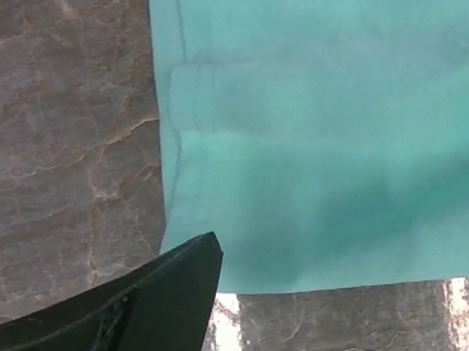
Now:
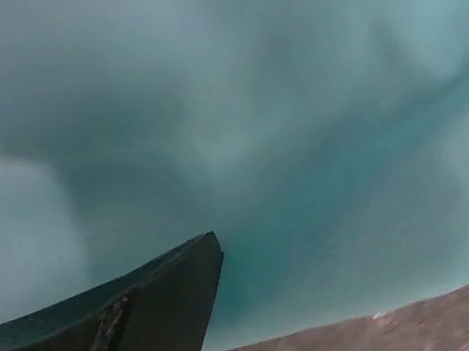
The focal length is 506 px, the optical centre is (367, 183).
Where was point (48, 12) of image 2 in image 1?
[247, 8]
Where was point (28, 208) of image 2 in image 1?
[207, 118]
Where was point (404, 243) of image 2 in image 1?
[447, 197]
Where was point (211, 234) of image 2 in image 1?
on the gripper
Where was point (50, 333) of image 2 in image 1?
on the gripper
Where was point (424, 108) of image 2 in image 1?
out of view
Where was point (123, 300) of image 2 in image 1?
on the gripper
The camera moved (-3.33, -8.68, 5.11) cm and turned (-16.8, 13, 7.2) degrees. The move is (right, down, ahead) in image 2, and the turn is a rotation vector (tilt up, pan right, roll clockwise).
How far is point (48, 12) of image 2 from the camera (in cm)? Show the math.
In image 1: (247, 8)
Lens distortion: too large to triangulate
Depth by eye ≈ 13.1 cm
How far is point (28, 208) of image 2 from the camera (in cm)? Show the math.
In image 1: (207, 118)
Lens distortion: small
Without the rotation = (207, 118) rotated by (16.8, -13, -7.2) degrees = (27, -27)
Parallax in y = -27 - 208 = -235 px
Pixels from centre = -27 - 183 = -210 px
Depth = (focal length * move down - pixels from centre * move ahead) / parallax = (506 * (-8.68) - (-210) * 5.11) / (-235) = (-4392.08 - (-1073.1)) / (-235) = -3318.98 / (-235) = 14.1 cm
